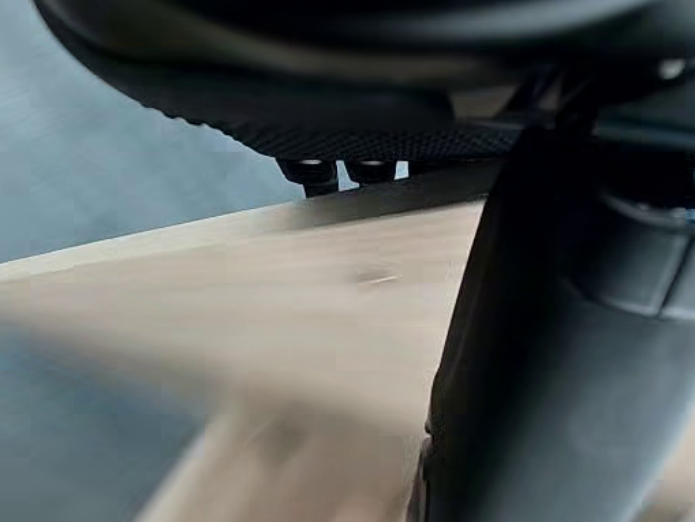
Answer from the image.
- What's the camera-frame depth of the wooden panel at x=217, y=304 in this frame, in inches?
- Around 6.5 inches
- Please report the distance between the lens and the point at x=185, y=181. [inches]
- Around 29.3 inches
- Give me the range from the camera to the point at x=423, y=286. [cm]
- Around 10.7 centimetres
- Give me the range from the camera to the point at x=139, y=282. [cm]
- Around 17.5 centimetres
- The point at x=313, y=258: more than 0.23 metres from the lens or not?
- No
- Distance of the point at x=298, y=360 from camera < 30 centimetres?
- Yes
